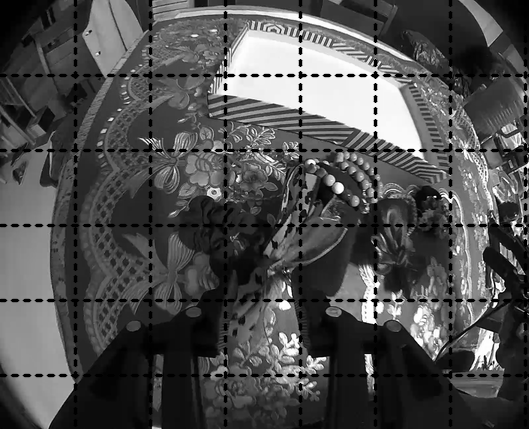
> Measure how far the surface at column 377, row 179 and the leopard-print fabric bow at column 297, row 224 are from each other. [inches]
5.3
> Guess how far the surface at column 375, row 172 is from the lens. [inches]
8.3
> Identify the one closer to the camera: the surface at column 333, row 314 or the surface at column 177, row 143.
surface at column 333, row 314
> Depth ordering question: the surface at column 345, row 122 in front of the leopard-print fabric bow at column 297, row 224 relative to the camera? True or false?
false
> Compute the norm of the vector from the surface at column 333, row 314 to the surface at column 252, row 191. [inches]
5.1
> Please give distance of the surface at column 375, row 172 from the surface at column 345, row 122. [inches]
2.9
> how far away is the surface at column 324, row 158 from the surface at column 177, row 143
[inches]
6.0
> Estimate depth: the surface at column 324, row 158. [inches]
7.9
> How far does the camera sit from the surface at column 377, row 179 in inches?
7.9
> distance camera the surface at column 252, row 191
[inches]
7.0
